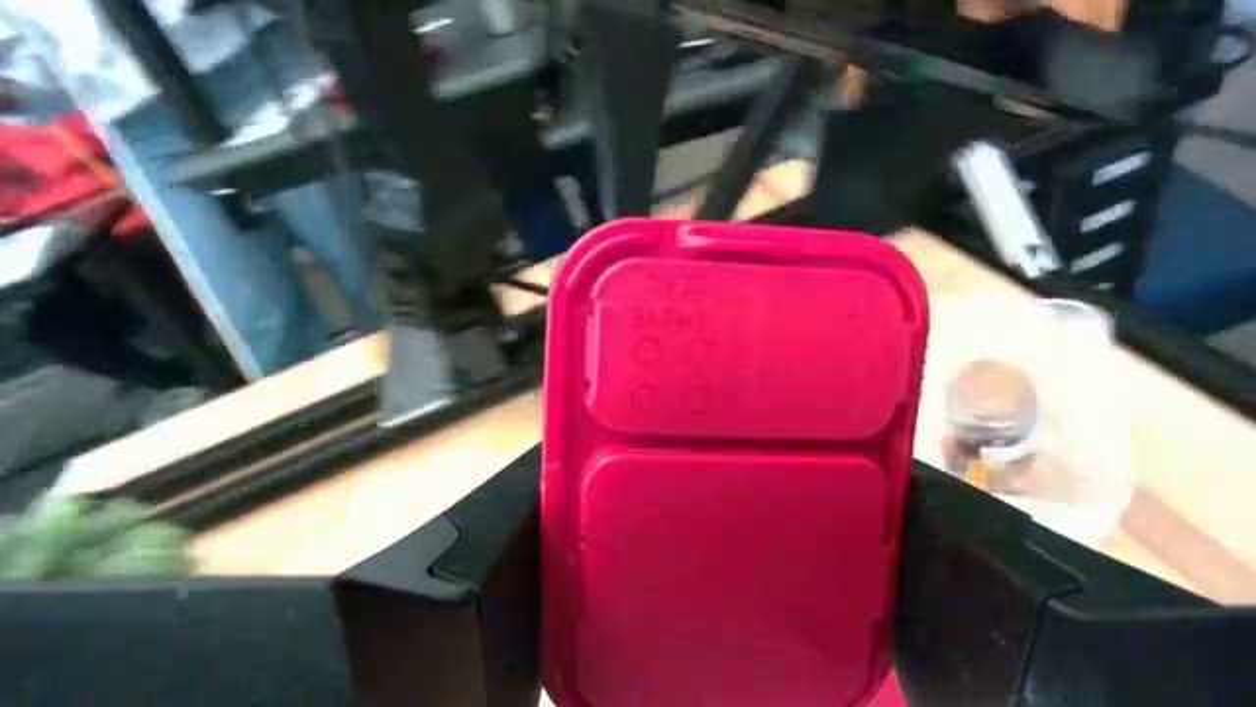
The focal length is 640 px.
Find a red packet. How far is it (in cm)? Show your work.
Pixel: (731, 472)
Edges: (543, 460), (909, 471)
Span in pixels = √((909 - 543)² + (471 - 460)²) = 366 px
True span ≈ 4.6 cm
Distance from the camera = focal length · true span / span in pixels = 640 · 4.6 / 366 = 8.0 cm
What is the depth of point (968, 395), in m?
0.302
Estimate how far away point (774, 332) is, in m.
0.074
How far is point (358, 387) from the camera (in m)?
0.511
